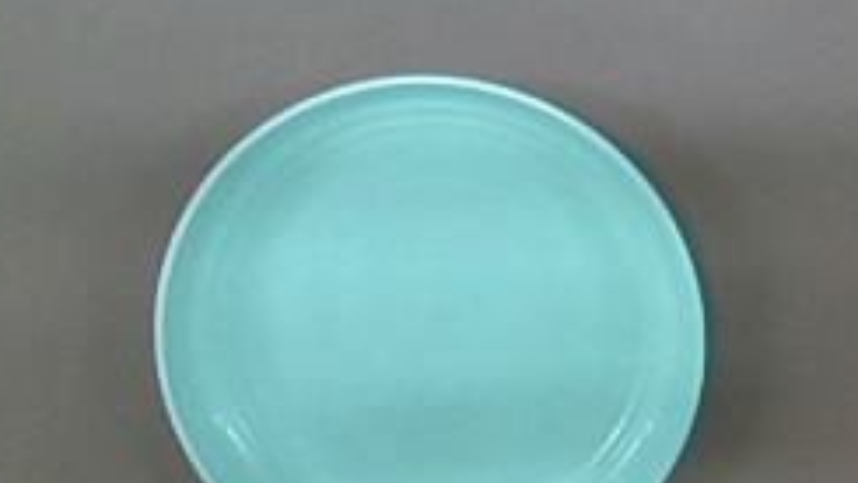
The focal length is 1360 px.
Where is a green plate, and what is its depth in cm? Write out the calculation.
Pixel: (429, 313)
Endpoints: (155, 337), (702, 337)
Apparent size = 702 − 155 = 547 px
Real size ≈ 19.6 cm
Distance from the camera = focal length × real size / apparent size = 1360 × 19.6 / 547 = 48.7 cm
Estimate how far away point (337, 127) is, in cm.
48.1
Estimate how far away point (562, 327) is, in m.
0.511
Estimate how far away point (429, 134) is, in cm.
48.9
